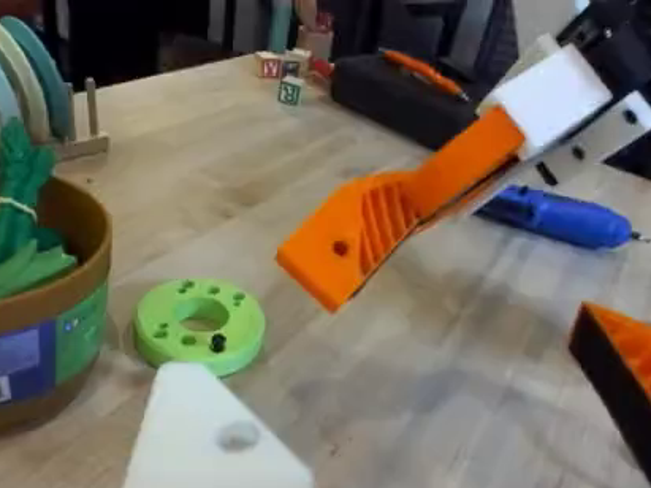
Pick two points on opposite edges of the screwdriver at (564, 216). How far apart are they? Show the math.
Actual size: about 4.5 cm
Opposite edges: (559, 239), (569, 198)
Size in the image = sqrt((569 - 559)^2 + (239 - 198)^2) = 42 px
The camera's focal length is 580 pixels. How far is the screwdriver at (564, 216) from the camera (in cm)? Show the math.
Distance = focal length * actual size / size in the image = 580 * 4.5 / 42 = 62.1 cm
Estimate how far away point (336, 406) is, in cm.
37.8
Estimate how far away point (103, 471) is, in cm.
31.0
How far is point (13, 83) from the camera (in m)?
0.509
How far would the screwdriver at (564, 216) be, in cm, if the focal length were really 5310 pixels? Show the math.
Distance = focal length * actual size / size in the image = 5310 * 4.5 / 42 = 568.9 cm
